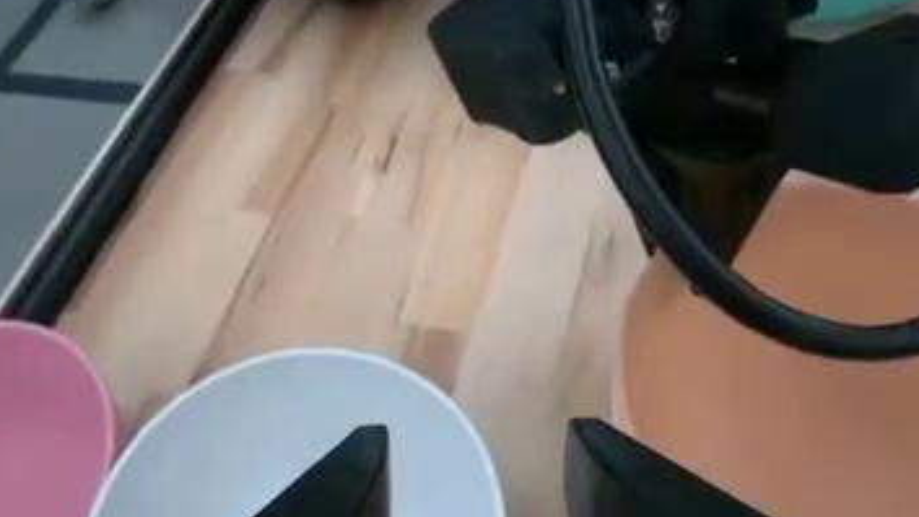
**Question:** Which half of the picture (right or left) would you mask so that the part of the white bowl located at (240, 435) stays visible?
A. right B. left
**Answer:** A

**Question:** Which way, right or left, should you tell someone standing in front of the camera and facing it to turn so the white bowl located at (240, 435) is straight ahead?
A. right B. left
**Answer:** A

